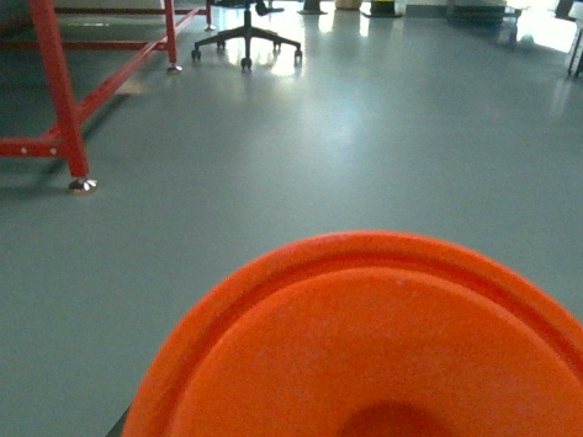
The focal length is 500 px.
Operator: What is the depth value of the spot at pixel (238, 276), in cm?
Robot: approx. 8.6 cm
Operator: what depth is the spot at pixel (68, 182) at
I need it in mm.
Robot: approx. 1488 mm
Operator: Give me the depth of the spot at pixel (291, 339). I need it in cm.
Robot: approx. 8.7 cm
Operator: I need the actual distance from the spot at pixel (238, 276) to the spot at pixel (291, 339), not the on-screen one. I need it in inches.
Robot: approx. 0.6 in
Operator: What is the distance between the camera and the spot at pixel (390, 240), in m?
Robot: approx. 0.081 m
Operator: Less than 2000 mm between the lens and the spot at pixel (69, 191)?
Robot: yes
